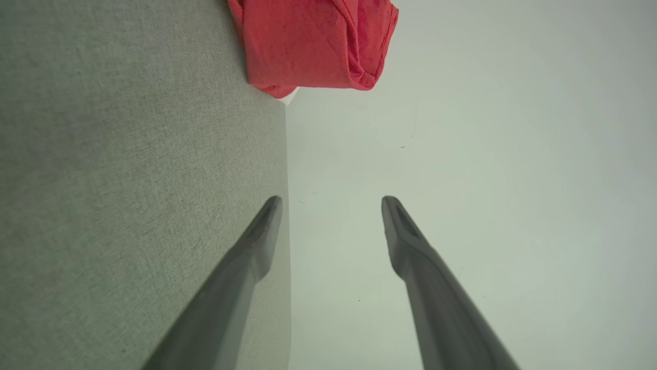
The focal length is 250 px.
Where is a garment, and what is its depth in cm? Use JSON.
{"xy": [312, 46], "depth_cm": 18.3}
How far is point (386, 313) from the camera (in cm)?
84.7
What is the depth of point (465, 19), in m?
0.445
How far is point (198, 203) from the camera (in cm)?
18.0
